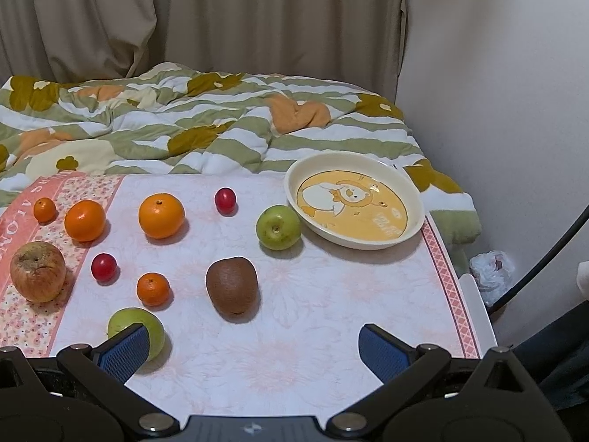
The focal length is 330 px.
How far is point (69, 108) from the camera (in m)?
0.979
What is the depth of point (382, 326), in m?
0.330
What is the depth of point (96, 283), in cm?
36.3
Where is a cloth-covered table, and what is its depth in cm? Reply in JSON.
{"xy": [313, 357], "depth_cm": 30.9}
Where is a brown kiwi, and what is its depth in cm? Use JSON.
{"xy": [232, 285], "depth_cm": 32.4}
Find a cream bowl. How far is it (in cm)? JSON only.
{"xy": [355, 204], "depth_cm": 45.4}
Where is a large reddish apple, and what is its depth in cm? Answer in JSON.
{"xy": [38, 271], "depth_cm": 30.4}
